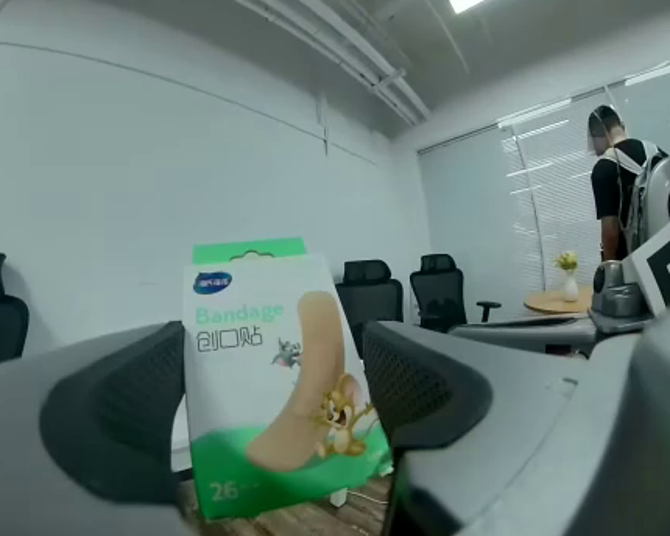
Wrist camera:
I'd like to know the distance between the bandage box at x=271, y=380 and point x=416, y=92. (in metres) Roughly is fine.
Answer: Roughly 3.5 meters
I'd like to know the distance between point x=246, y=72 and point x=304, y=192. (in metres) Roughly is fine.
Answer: Roughly 1.0 meters
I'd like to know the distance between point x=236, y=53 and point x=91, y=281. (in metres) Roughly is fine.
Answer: Roughly 1.7 meters
